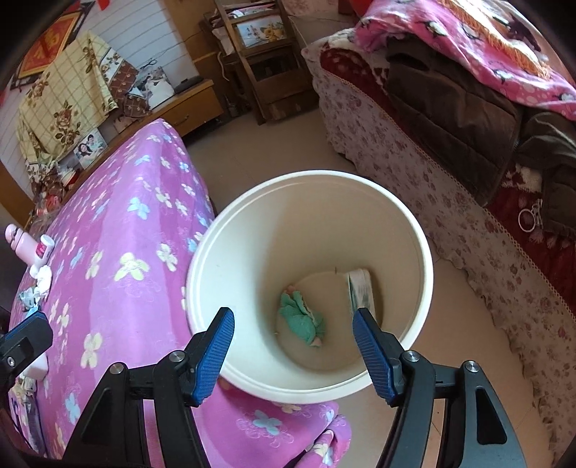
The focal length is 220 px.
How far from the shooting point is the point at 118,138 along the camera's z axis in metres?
1.00

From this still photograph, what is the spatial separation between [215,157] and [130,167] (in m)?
0.91

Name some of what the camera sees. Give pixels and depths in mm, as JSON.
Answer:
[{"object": "pink bedspread", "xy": [118, 252], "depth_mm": 174}, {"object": "sofa", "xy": [414, 151], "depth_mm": 381}]

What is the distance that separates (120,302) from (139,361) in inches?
2.16

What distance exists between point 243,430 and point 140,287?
0.17 metres

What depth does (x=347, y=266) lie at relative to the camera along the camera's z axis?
40.0 cm

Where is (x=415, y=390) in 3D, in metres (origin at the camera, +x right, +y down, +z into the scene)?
(0.039, 0.042, 0.052)

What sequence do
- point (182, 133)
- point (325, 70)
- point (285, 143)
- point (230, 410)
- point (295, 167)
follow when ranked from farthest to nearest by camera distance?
1. point (182, 133)
2. point (285, 143)
3. point (295, 167)
4. point (325, 70)
5. point (230, 410)

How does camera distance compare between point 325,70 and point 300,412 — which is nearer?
point 300,412

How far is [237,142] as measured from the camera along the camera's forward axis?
1159 mm

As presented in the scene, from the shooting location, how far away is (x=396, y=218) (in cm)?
22.3

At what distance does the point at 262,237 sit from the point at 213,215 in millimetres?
313

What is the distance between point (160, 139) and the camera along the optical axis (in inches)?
16.70

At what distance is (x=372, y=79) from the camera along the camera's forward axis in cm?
34.6

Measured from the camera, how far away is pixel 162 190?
0.31 metres

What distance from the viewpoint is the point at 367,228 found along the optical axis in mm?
292

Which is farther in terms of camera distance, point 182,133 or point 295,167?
point 182,133

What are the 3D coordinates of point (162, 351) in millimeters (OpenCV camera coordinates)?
(-99, 75, 140)
